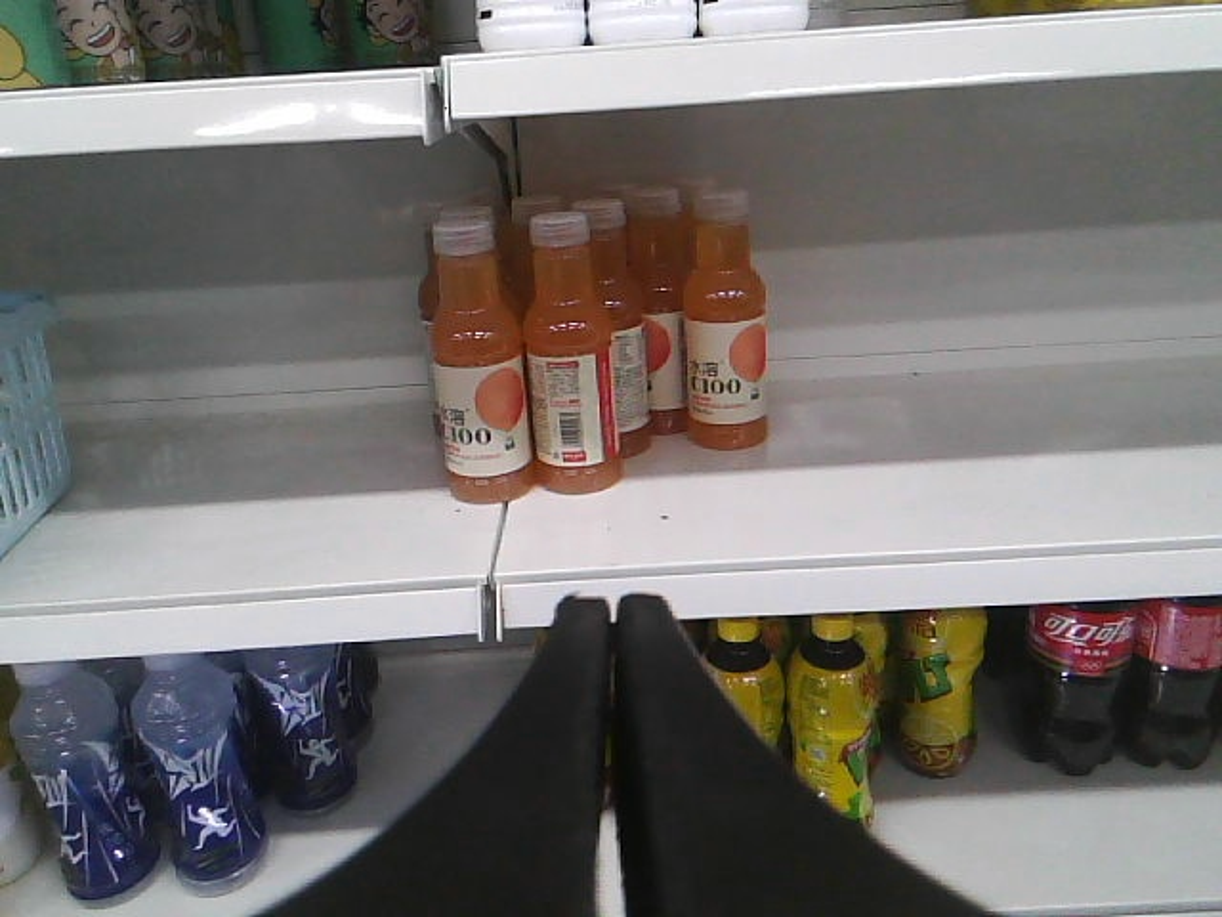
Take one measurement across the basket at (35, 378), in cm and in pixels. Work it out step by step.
Actual span ≈ 16.3 cm
Opposite edges: (35, 295), (35, 522)
Span in pixels = 522 - 295 = 227 px
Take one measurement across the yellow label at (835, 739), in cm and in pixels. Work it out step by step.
Actual span ≈ 5.3 cm
Opposite edges: (795, 739), (867, 739)
Span in pixels = 867 - 795 = 72 px
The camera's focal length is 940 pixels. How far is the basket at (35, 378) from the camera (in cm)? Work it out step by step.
Distance = focal length × actual span / span in pixels = 940 × 16.3 / 227 = 67.5 cm
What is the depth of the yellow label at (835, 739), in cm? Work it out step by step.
Distance = focal length × actual span / span in pixels = 940 × 5.3 / 72 = 69.2 cm
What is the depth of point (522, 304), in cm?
67.7
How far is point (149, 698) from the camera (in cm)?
70.1
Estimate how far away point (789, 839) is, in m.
0.07
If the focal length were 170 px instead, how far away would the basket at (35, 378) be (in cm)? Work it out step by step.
Distance = focal length × actual span / span in pixels = 170 × 16.3 / 227 = 12.2 cm
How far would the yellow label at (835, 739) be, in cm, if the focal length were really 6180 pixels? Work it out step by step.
Distance = focal length × actual span / span in pixels = 6180 × 5.3 / 72 = 454.9 cm
